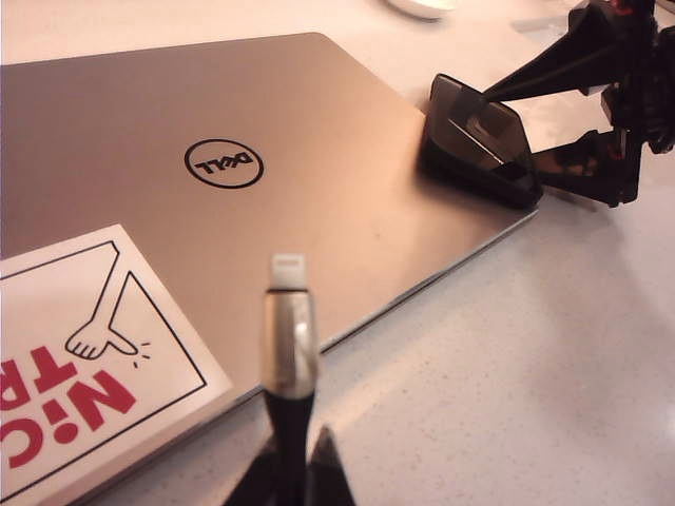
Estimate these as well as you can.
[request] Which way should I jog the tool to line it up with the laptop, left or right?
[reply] Left
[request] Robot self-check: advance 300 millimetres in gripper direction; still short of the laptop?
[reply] No
